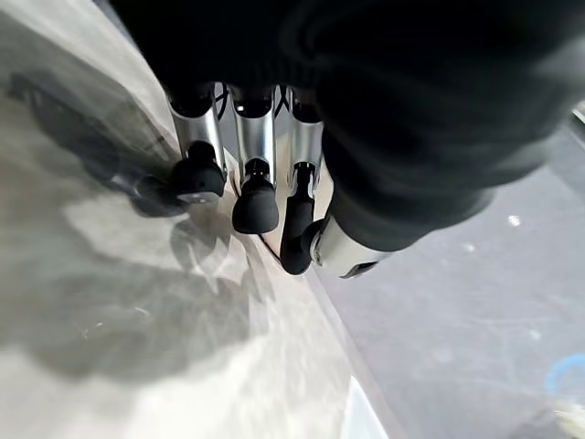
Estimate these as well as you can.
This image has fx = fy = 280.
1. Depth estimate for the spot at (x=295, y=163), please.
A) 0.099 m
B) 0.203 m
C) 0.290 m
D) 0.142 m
D) 0.142 m
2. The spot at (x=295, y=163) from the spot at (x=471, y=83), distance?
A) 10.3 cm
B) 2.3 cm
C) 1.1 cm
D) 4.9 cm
A) 10.3 cm
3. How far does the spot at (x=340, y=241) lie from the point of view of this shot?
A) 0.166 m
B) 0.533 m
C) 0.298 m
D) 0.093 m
D) 0.093 m
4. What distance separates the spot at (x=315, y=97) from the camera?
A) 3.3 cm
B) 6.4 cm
B) 6.4 cm
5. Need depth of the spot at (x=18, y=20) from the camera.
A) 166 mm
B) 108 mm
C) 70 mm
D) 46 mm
C) 70 mm
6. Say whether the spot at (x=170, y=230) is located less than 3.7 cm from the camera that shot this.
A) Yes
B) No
B) No
